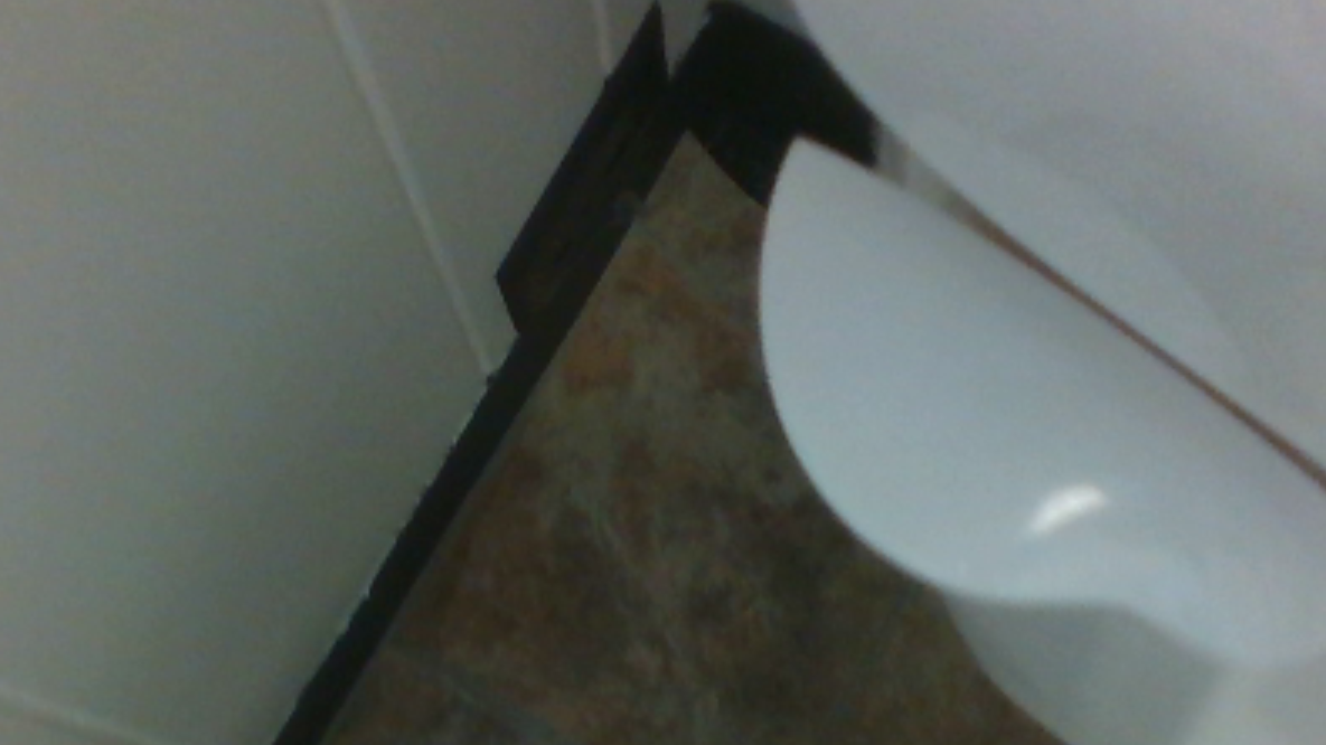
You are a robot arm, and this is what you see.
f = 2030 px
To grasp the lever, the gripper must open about one inch.
